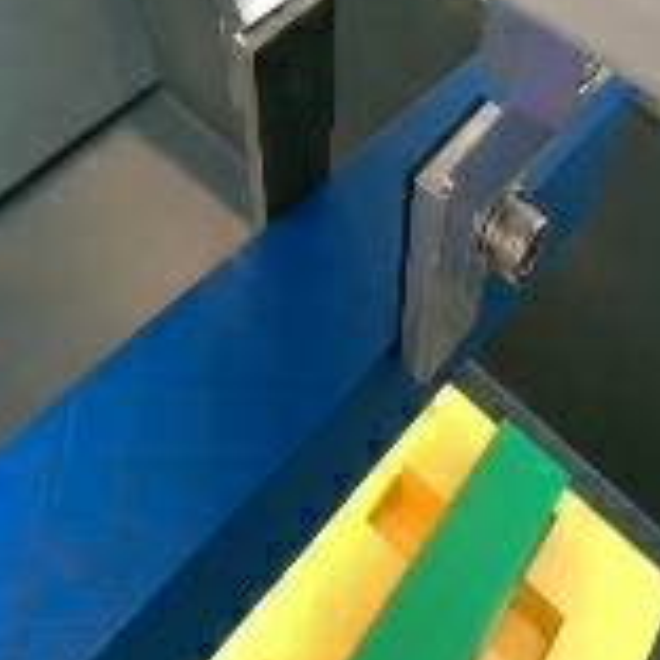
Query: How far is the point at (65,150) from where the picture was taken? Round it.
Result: About 51 cm
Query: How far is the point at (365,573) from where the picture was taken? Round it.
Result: About 30 cm
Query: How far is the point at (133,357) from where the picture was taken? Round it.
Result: About 14 cm
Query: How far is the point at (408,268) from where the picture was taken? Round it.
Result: About 13 cm
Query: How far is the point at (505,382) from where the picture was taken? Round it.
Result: About 42 cm
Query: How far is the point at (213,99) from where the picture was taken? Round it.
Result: About 52 cm
